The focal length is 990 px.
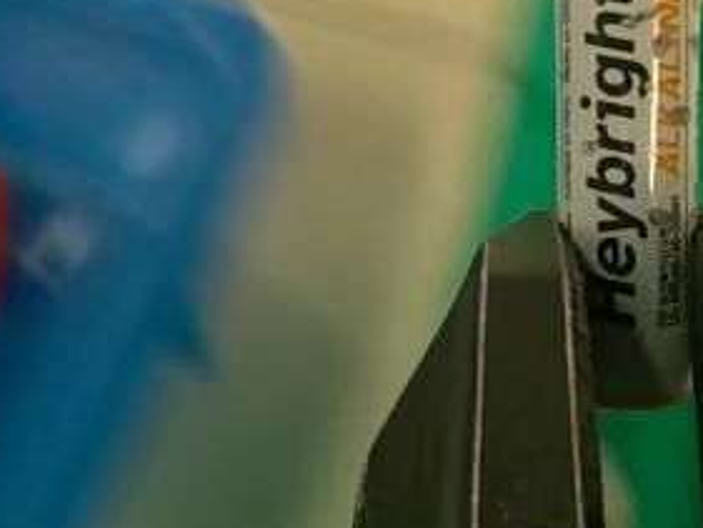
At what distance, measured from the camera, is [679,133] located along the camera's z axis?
0.276 feet

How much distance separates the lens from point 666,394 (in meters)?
0.088

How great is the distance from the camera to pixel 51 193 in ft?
0.671

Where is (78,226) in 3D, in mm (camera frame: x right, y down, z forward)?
(-53, -8, 201)

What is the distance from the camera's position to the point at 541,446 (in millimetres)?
61

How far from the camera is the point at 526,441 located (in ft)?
0.201

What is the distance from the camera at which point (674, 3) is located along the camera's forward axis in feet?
0.269

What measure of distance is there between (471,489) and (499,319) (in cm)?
1.6

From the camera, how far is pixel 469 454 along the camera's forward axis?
0.062m

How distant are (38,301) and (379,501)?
0.487ft

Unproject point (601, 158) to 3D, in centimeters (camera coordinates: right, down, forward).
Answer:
(2.2, -0.9, 8.6)

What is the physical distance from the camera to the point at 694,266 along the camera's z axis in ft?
0.286

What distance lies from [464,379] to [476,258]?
0.017 metres

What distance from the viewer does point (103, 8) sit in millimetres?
201

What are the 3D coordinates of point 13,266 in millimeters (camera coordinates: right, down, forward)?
(-65, 0, 200)
